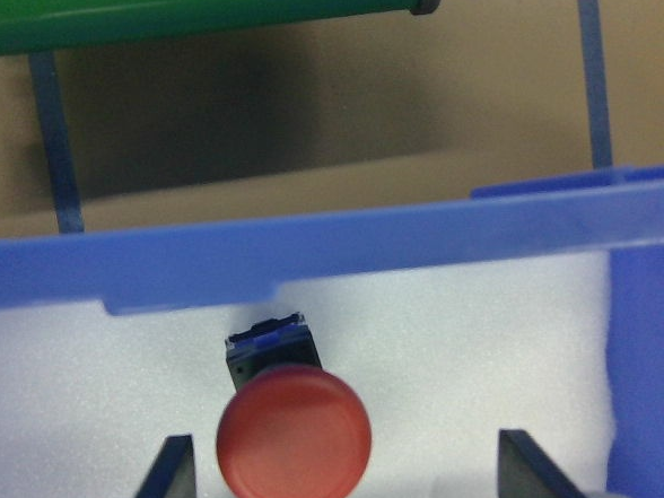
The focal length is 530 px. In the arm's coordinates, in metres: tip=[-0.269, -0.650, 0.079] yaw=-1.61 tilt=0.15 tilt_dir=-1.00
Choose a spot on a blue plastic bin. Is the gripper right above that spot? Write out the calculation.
Blue plastic bin: at (228, 262)
Where the gripper would land: (343, 446)
Gap right in the image ≈ -0.031 m
Gap up in the image ≈ 0.059 m
Image right, in the arm's axes = (cos(yaw), sin(yaw)) = (cos(-1.61), sin(-1.61)) = (-0.039, -0.999)
Image up, in the arm's axes = (-sin(yaw), cos(yaw)) = (0.999, -0.039)
Move = gap right × image right + gap up × image up = -0.031 × (-0.039, -0.999) + 0.059 × (0.999, -0.039) = (0.060, 0.029) m
Target = tip + move = (-0.269, -0.650) + (0.060, 0.029) = (-0.209, -0.621) m
Length of the move = √(0.060² + 0.029²) = 0.067 m
Lined up (within 0.02 m)? 0.067 ≥ 0.02, so no
